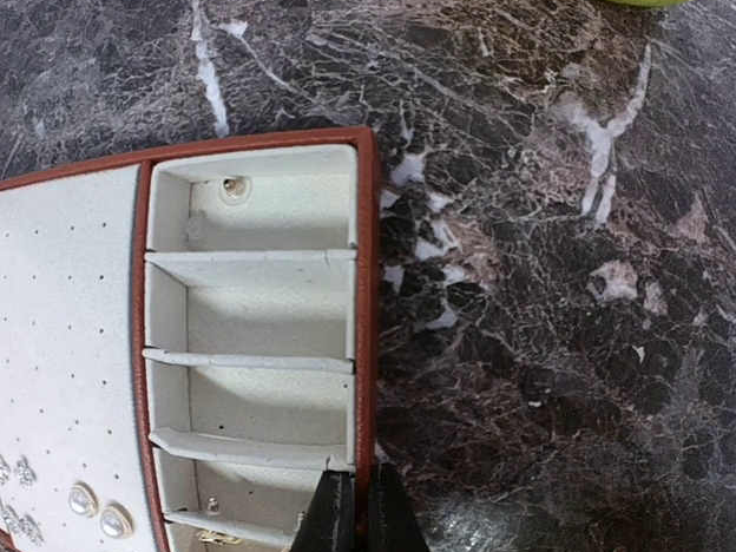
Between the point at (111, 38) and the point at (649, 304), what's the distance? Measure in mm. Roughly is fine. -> 216
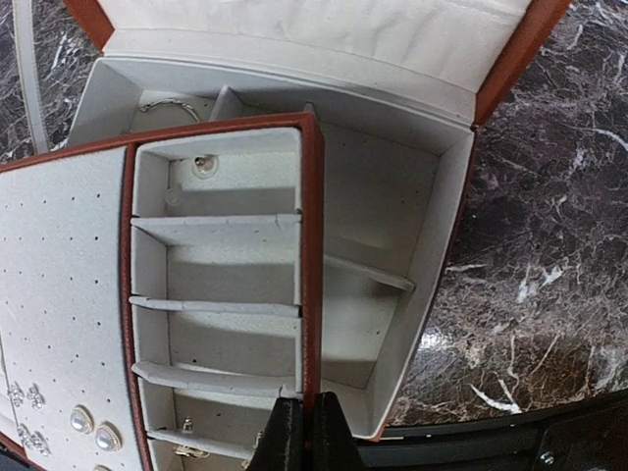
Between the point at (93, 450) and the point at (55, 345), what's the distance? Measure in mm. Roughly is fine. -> 44
